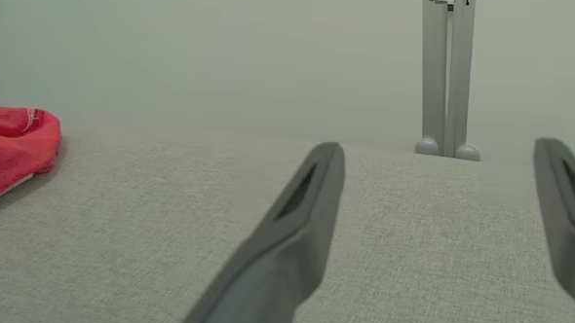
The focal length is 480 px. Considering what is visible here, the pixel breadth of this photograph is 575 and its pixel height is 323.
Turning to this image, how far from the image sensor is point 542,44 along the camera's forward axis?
615mm

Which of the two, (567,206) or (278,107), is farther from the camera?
(278,107)

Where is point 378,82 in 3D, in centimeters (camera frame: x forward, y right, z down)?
(77.8, 14.7, -12.9)

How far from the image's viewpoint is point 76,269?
1.243 ft

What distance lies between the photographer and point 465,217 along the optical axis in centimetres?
36.5

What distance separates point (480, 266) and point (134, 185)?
0.308 meters

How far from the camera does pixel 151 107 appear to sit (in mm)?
1034

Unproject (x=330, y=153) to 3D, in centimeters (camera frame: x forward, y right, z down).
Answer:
(10.8, 1.0, -0.2)

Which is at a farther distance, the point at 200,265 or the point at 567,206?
the point at 200,265

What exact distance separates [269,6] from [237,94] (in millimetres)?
185

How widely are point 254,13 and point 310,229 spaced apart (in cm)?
78.3

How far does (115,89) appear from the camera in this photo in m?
1.057

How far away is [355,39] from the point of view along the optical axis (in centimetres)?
76.3

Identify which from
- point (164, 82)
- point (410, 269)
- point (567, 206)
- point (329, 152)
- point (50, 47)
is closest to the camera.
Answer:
point (567, 206)

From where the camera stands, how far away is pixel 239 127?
956mm

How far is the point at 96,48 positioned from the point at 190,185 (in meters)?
0.670

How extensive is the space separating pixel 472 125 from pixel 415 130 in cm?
9.9

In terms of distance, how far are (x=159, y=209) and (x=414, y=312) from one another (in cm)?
23.2

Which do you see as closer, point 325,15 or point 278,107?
point 325,15

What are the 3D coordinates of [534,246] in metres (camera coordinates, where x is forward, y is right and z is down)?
(0.323, 0.176, 0.064)

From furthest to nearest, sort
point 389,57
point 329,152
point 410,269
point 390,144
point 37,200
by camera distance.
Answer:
point 390,144
point 389,57
point 37,200
point 410,269
point 329,152

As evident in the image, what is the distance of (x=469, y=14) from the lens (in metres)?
0.650

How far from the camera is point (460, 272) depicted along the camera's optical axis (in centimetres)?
31.1
